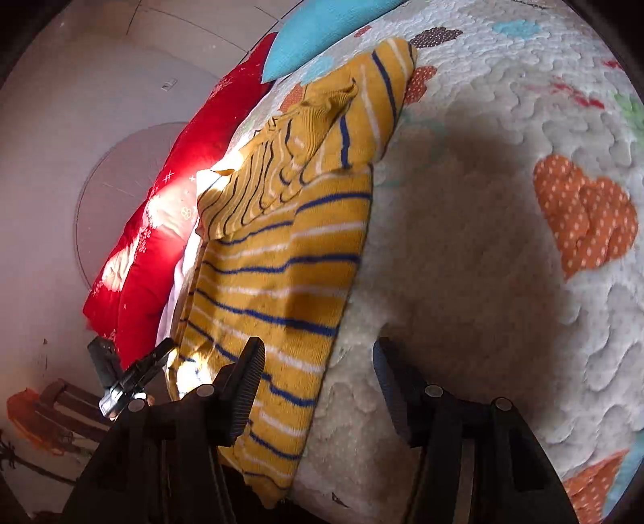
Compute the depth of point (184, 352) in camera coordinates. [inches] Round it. 11
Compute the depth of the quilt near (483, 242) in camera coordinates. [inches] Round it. 4
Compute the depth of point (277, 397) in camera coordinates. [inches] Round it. 6
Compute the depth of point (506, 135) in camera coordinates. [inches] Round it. 3
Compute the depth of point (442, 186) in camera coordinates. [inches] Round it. 4
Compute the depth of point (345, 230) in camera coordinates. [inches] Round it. 6
